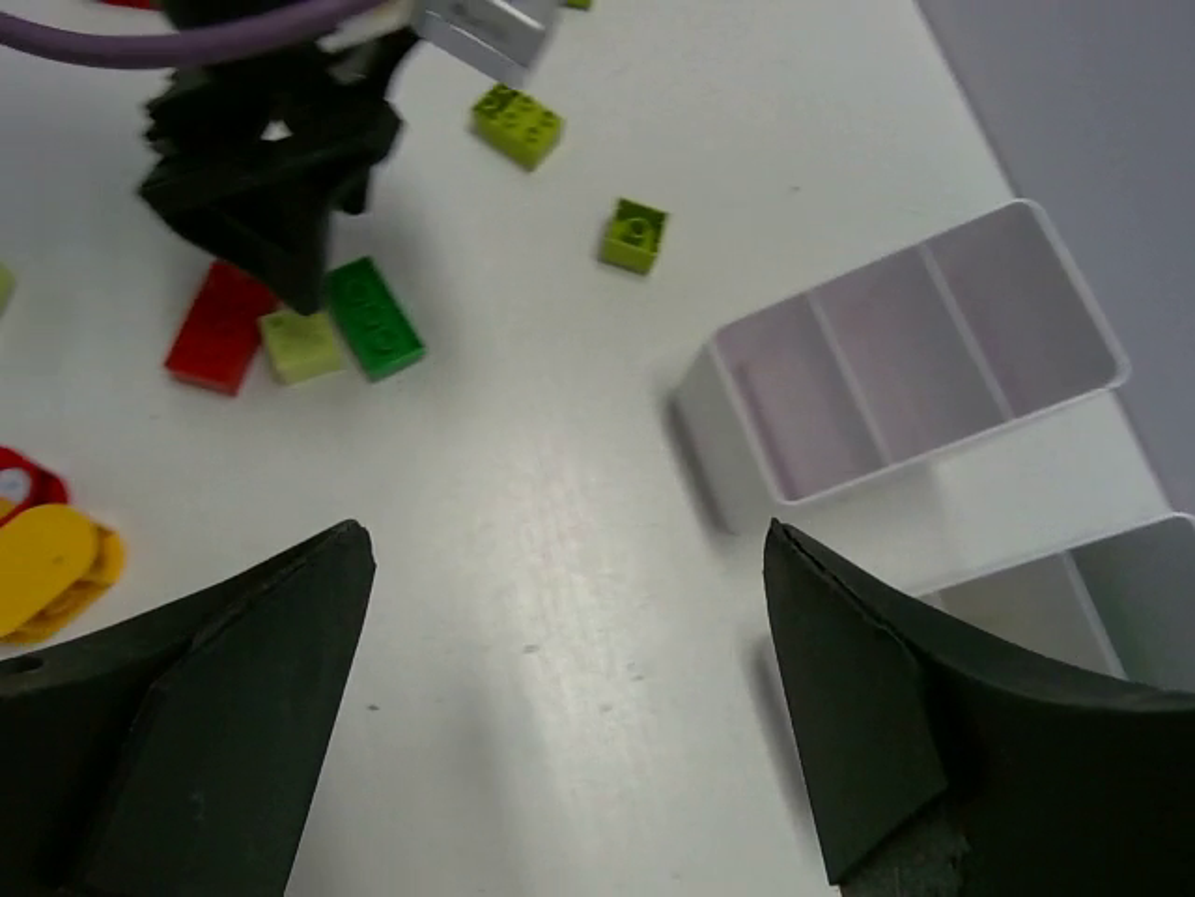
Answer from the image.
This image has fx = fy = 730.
Q: Counting pixel columns from the left edge, does the lime eight-stud brick at column 512, row 122 sit in a lower-numbered column than the small lime brick at column 301, row 344?
A: no
Q: The green lego at column 383, row 341 should sit in the middle of the final image. Adding canvas is not allowed, only trimming: which side, right or left?
A: right
Q: Scanning the image column by column from right to left, which do you reach first, the lime eight-stud brick at column 512, row 122 or the small lime brick at column 301, row 344?
A: the lime eight-stud brick
Q: Cutting the print down the middle and keeping only the left piece, would you still have most of the green lego at column 383, row 341?
A: yes
Q: Reading the picture as a north-up map, is the lime eight-stud brick at column 512, row 122 further south than the green lego at column 383, row 341?
A: no
Q: Picture a shutter sliding down over the image from the top. Which gets covered first: the lime eight-stud brick at column 512, row 122 or the green lego at column 383, row 341?
A: the lime eight-stud brick
